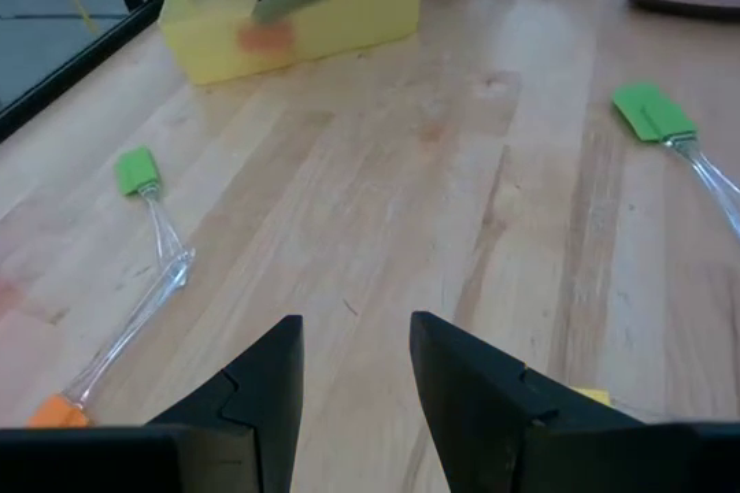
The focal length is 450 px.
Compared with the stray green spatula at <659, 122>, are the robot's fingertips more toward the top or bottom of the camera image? bottom
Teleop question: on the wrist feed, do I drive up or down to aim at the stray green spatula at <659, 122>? up
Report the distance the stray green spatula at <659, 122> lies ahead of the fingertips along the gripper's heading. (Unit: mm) 210
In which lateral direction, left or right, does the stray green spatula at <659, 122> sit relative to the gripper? right
